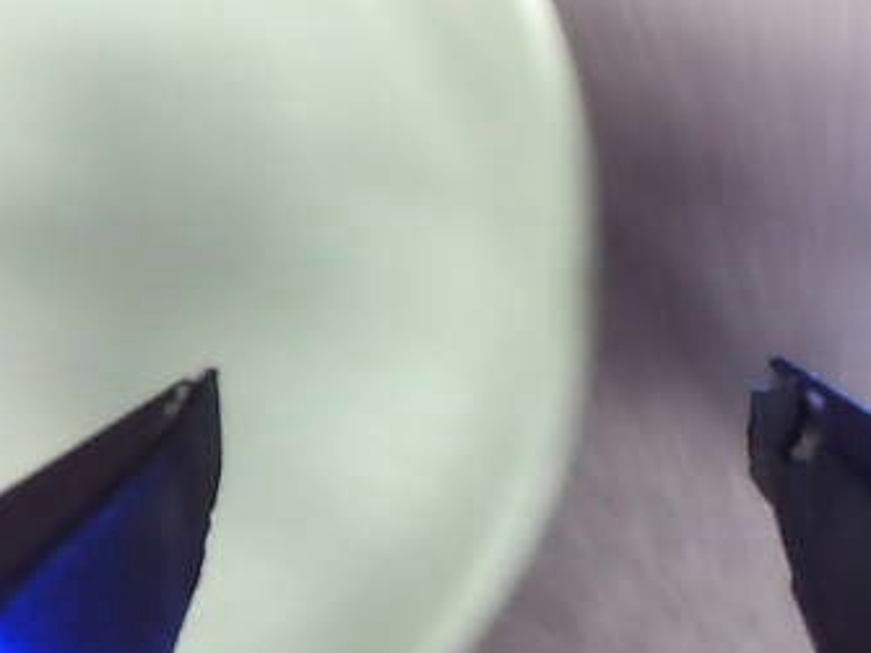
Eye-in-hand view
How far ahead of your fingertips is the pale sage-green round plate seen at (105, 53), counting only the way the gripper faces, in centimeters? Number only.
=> 9
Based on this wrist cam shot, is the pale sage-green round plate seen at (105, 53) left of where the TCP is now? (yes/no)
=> yes
